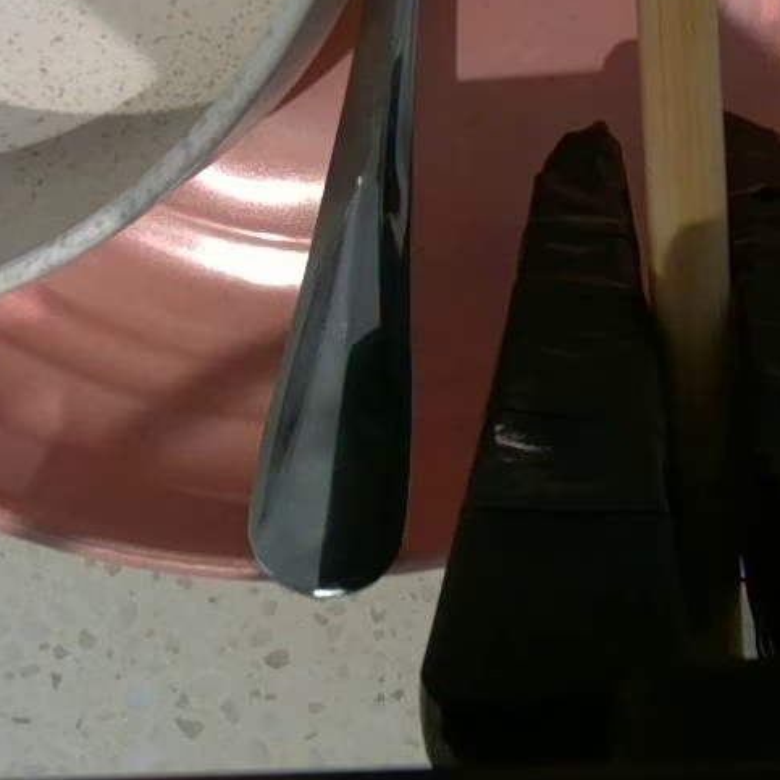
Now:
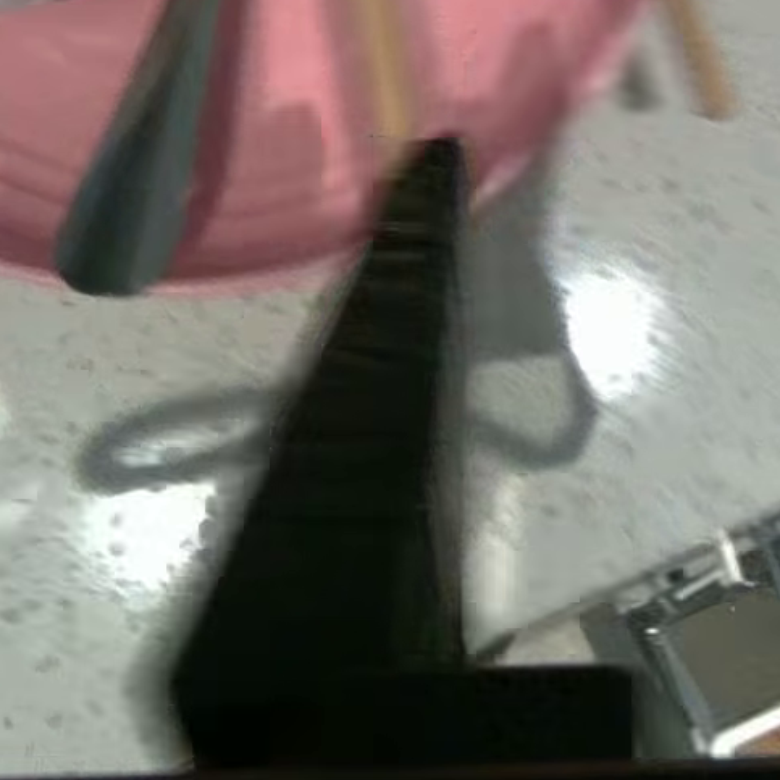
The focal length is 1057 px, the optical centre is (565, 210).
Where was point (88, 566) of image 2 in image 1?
out of view
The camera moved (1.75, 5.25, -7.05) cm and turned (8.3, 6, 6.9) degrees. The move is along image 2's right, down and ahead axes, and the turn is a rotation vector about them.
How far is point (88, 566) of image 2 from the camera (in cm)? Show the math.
Same point in image 1: out of view, so can't triangulate
Depth by eye ≈ 21.0 cm
